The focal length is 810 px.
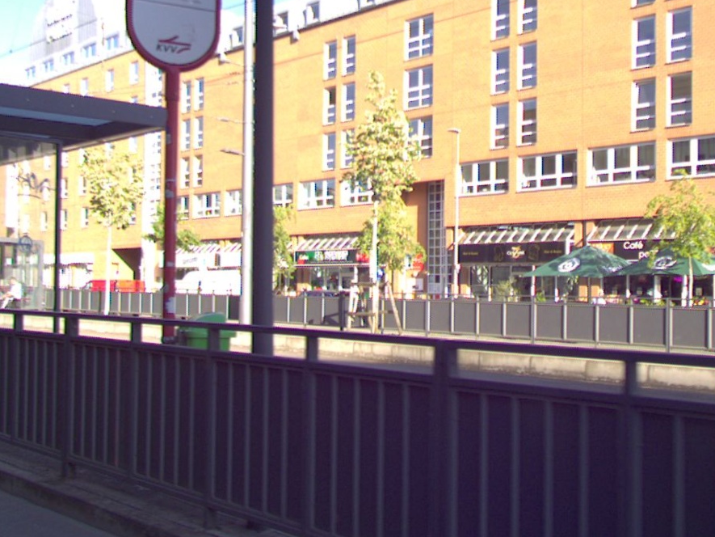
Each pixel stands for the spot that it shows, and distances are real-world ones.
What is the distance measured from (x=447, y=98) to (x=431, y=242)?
25.8ft

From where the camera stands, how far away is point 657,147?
34655 mm

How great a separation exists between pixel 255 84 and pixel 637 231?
34.4 meters

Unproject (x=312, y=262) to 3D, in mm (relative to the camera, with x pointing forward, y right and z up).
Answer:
(49437, -2688, 356)

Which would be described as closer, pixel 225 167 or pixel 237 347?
pixel 237 347

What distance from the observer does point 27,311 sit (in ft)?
17.0

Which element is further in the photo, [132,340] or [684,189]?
[684,189]

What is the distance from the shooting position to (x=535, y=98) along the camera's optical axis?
39.1 meters

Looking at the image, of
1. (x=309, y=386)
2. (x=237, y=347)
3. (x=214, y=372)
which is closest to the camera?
(x=309, y=386)

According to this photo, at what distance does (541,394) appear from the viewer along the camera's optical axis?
1131 cm

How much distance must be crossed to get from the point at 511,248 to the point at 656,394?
94.1ft

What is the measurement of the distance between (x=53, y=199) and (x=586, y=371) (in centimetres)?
818

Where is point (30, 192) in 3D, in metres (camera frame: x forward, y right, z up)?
(6.77, -2.68, 0.61)

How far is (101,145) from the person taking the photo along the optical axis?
8599 mm

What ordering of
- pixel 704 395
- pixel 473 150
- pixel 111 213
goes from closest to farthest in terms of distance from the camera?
pixel 704 395 < pixel 111 213 < pixel 473 150

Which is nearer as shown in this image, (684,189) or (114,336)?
(114,336)

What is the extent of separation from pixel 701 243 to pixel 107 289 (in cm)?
2018

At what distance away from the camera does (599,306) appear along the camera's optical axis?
48.6 feet

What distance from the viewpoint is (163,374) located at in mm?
13583

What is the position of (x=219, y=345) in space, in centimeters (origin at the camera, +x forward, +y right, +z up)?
(1856, -313, -171)

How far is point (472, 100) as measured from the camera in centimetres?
4187

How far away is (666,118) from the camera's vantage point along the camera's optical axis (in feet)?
113

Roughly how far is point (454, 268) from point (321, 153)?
1218 cm
